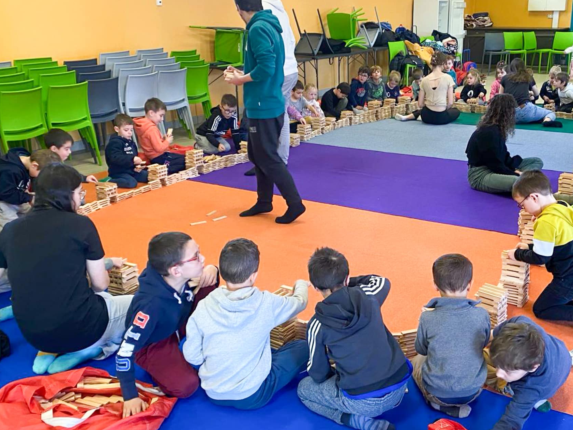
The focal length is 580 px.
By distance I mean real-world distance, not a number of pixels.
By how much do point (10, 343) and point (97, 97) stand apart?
4437 millimetres

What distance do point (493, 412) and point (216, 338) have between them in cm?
131

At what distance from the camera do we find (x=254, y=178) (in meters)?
6.24

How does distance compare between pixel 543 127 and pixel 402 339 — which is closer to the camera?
pixel 402 339

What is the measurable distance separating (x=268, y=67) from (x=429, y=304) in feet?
8.37

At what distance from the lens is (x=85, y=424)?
8.33 feet

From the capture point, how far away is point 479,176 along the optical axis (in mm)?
5346

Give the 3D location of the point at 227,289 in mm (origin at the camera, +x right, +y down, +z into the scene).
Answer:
(-260, 334, 2626)

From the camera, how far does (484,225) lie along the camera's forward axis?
4569mm

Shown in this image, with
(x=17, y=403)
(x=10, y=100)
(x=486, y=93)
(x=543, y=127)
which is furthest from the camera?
(x=486, y=93)

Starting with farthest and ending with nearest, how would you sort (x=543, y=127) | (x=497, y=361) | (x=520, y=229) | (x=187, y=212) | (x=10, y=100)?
(x=543, y=127) → (x=10, y=100) → (x=187, y=212) → (x=520, y=229) → (x=497, y=361)

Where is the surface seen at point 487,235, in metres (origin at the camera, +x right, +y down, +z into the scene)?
(1.56, 0.16, 4.36)

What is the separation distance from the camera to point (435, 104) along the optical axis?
326 inches

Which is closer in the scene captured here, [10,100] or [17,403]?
[17,403]

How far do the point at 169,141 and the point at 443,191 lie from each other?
2983mm

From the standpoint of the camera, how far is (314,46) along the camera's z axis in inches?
428

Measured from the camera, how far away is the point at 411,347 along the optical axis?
9.83 feet

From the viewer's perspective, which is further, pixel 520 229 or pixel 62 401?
pixel 520 229

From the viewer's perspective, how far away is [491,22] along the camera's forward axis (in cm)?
1679

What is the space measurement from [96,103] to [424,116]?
4485 mm

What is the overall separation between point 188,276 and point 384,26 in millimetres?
11909

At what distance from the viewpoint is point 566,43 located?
14.4 metres

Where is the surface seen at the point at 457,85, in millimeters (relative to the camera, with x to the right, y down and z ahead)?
(3505, -2656, 11590)
